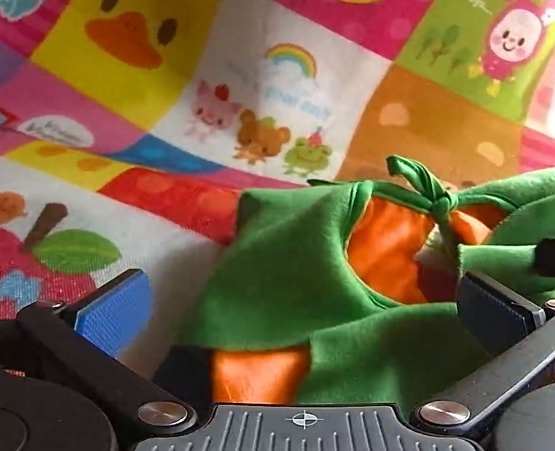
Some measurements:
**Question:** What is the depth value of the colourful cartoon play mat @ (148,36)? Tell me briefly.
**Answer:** Close to 19.6 inches.

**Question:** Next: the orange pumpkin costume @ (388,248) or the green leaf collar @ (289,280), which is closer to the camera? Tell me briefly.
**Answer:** The green leaf collar is closer to the camera.

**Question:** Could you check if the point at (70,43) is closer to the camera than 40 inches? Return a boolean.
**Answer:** true

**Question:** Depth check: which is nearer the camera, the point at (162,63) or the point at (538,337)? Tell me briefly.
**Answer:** It looks like the point at (538,337) is nearer.

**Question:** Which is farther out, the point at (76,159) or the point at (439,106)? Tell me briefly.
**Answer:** the point at (439,106)

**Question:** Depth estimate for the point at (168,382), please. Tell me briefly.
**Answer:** It's 8.0 inches away.

